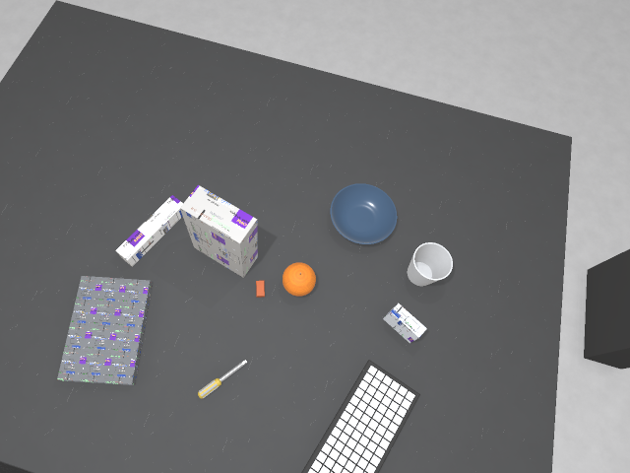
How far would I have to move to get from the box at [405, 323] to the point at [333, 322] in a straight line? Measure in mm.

Just about 163 mm.

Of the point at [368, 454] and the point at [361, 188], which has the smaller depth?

I'd say the point at [368, 454].

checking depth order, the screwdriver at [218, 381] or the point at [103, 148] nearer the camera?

The screwdriver at [218, 381] is the nearer one.

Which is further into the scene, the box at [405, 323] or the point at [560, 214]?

It's the point at [560, 214].

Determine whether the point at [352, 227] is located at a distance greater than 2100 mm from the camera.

no

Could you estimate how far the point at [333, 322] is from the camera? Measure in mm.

Looks like 1083 mm.

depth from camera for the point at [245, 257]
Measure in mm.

The camera is 1004 mm from the point at [245, 257].

